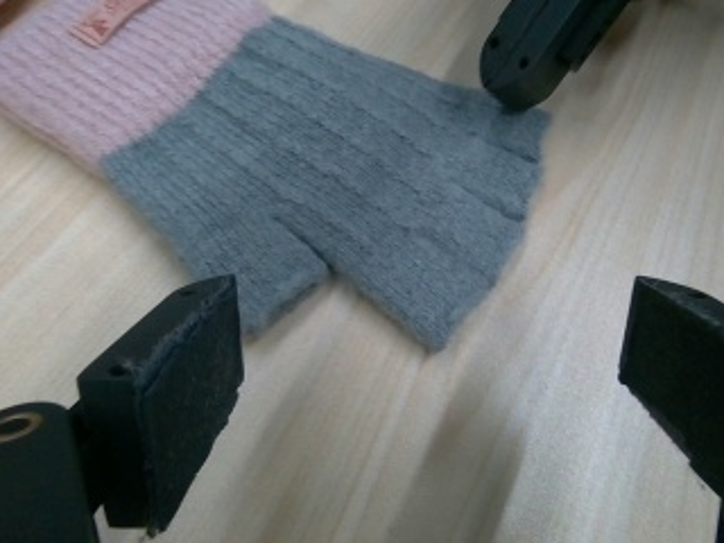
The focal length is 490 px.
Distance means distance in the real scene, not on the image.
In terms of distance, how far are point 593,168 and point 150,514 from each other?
0.161 m

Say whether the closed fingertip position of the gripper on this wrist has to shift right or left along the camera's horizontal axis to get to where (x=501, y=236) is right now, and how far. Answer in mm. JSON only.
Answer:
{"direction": "right", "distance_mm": 27}

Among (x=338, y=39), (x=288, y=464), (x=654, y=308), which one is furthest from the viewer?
(x=338, y=39)

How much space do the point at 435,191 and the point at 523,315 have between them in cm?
4.7

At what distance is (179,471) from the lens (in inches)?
2.85

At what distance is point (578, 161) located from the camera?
0.165 meters

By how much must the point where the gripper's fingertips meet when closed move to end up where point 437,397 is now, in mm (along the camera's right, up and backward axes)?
(4, -25, -15)

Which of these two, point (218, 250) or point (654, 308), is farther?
point (218, 250)

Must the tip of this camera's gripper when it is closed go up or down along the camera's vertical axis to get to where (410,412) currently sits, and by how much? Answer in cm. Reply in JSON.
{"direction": "down", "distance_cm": 2.9}

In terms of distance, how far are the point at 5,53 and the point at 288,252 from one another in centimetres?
11.4

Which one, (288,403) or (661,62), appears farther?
(661,62)

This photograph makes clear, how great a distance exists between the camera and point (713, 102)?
183mm

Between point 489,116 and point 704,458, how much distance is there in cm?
12.6

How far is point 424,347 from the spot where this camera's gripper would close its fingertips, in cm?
2.4

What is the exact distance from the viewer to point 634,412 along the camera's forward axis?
0.422 feet

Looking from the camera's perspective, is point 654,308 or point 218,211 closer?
point 654,308

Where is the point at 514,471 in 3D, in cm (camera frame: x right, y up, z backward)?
(3.8, -5.0, -12.0)

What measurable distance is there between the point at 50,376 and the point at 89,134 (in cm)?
7.1

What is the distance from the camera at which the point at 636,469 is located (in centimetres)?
12.2

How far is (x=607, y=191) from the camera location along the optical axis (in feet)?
0.527

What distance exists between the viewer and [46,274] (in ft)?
0.444

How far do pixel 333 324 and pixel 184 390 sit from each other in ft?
0.208

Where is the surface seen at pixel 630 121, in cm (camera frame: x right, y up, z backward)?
(9.9, 5.6, -17.6)

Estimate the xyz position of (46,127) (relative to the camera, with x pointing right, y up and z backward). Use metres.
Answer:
(-0.093, 0.043, -0.150)

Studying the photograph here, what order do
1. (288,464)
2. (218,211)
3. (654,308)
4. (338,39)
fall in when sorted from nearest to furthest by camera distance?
(654,308), (288,464), (218,211), (338,39)

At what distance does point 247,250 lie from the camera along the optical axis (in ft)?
0.459

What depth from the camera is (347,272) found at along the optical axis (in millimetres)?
138
